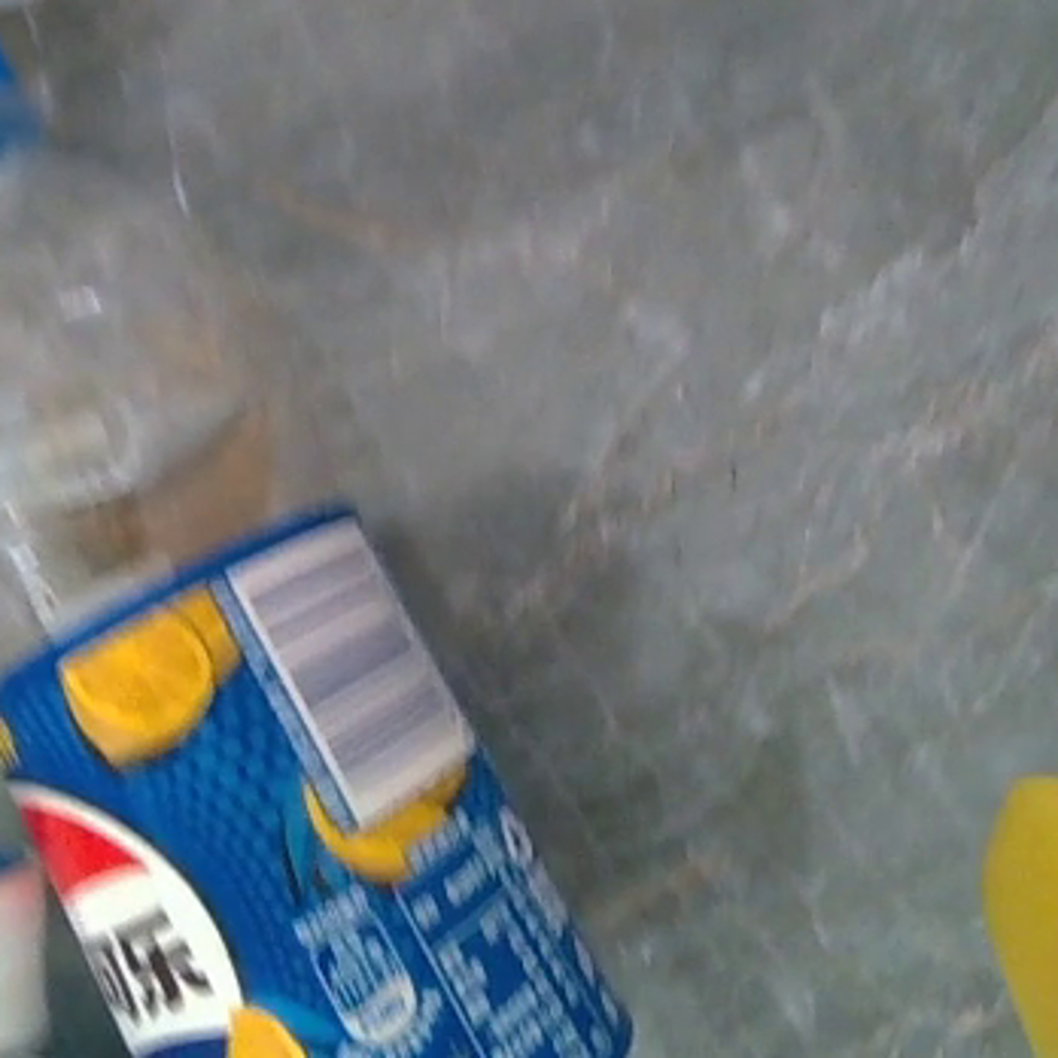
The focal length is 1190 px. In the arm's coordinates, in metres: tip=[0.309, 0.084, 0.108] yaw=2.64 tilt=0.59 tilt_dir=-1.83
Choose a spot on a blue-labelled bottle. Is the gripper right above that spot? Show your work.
Blue-labelled bottle: at (317, 855)
Going straight down, the gripper lands at: (462, 717)
Gap right in the picture ≈ -0.016 m
Gap up in the picture ≈ -0.013 m
Picture right, in the arm's axes = (cos(yaw), sin(yaw)) = (cos(2.64), sin(2.64)) = (-0.877, 0.481)
Picture up, in the arm's axes = (-sin(yaw), cos(yaw)) = (-0.481, -0.877)
Move = gap right × picture right + gap up × picture up = -0.016 × (-0.877, 0.481) + (-0.013) × (-0.481, -0.877) = (0.020, 0.004) m
Goal = tip + move = (0.309, 0.084) + (0.020, 0.004) = (0.329, 0.088) m
Length of the move = √(0.020² + 0.004²) = 0.02040 m
Lined up (within 0.02 m)? 0.02040 ≥ 0.02, so no
